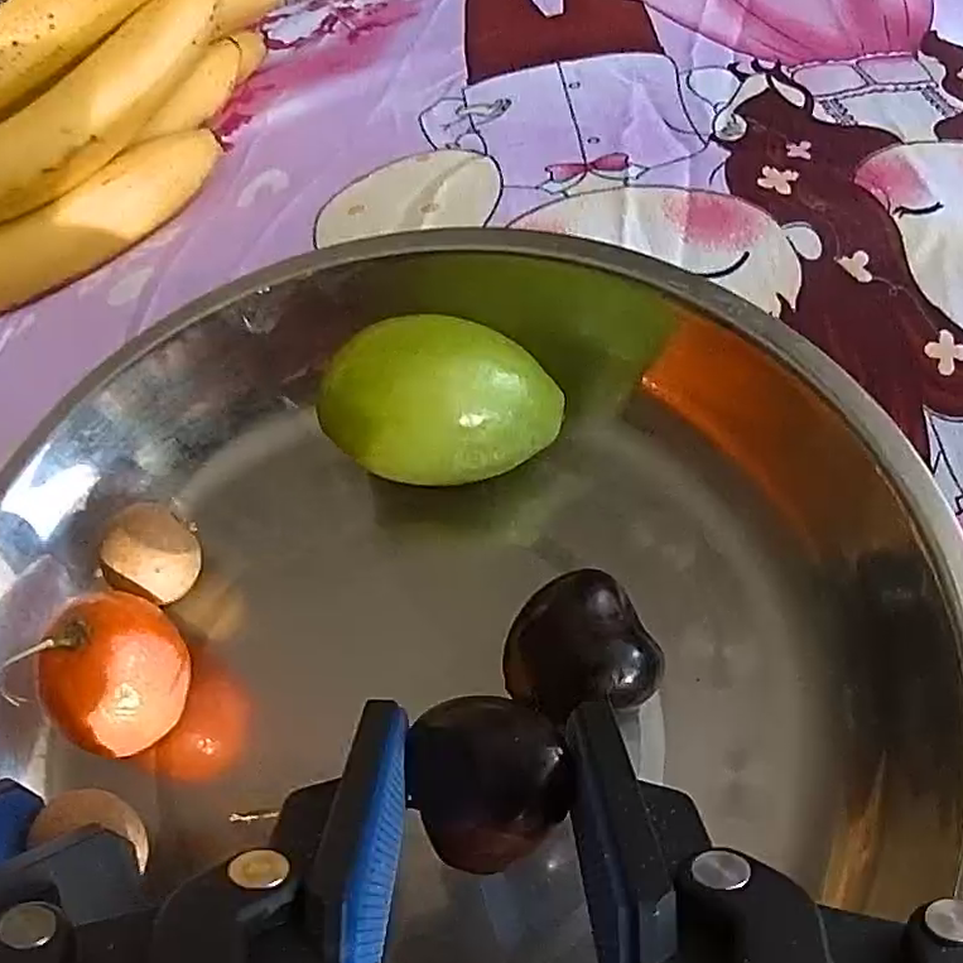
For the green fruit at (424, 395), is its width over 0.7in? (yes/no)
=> yes
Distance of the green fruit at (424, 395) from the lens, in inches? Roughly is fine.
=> roughly 6in
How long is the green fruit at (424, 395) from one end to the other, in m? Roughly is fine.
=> roughly 0.06m
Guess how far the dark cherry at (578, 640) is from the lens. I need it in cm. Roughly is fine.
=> roughly 14cm
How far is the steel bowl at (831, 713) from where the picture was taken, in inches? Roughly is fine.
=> roughly 5in
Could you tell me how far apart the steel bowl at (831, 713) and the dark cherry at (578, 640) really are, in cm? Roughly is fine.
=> roughly 5cm
